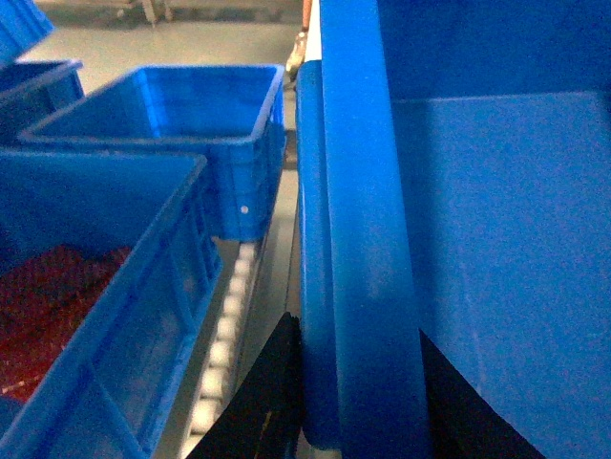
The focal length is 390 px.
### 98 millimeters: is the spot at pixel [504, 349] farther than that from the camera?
yep

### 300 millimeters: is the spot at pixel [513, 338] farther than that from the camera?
nope

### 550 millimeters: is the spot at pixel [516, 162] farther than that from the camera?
nope

